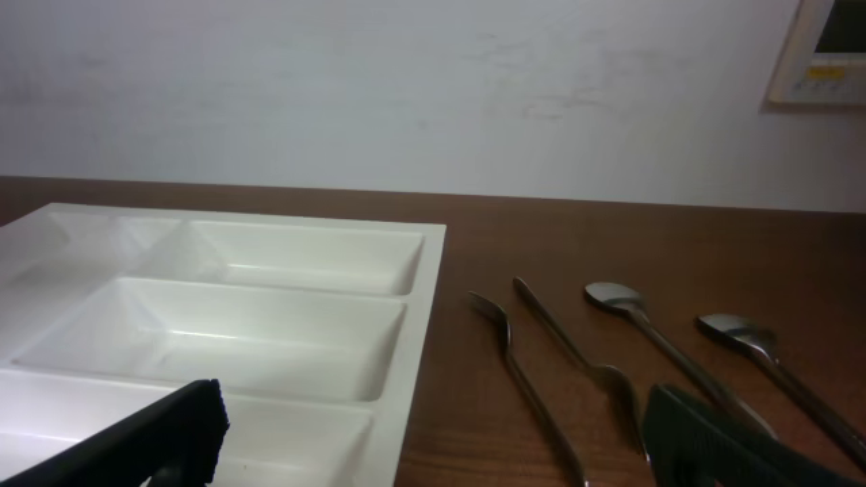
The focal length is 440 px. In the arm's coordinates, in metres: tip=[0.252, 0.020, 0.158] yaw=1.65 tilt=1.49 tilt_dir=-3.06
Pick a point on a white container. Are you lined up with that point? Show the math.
White container: at (160, 298)
Spot straight below the gripper: below the image
Offset right in the image: about -0.222 m
Offset up in the image: about 0.223 m
Image right, in the arm's axes = (cos(yaw), sin(yaw)) = (cos(1.65), sin(1.65)) = (-0.079, 0.997)
Image up, in the arm's axes = (-sin(yaw), cos(yaw)) = (-0.997, -0.079)
Move = offset right * image right + offset up * image up = -0.222 * (-0.079, 0.997) + 0.223 * (-0.997, -0.079) = (-0.205, -0.239) m
New position = tip + move = (0.252, 0.020) + (-0.205, -0.239) = (0.047, -0.219) m
Distance to move = sqrt((-0.205)^2 + (-0.239)^2) = 0.315 m
Lined up (within 0.02 m)? 0.315 >= 0.02, so no
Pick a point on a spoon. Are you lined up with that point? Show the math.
Spoon: at (612, 296)
Spot straight below the gripper: below the image
Offset right in the image: about 0.168 m
Offset up in the image: about 0.264 m
Image right, in the arm's axes = (cos(yaw), sin(yaw)) = (cos(1.65), sin(1.65)) = (-0.079, 0.997)
Image up, in the arm's axes = (-sin(yaw), cos(yaw)) = (-0.997, -0.079)
Move = offset right * image right + offset up * image up = 0.168 * (-0.079, 0.997) + 0.264 * (-0.997, -0.079) = (-0.276, 0.147) m
New position = tip + move = (0.252, 0.020) + (-0.276, 0.147) = (-0.024, 0.167) m
Distance to move = sqrt((-0.276)^2 + 0.147^2) = 0.313 m
Lined up (within 0.02 m)? 0.313 >= 0.02, so no
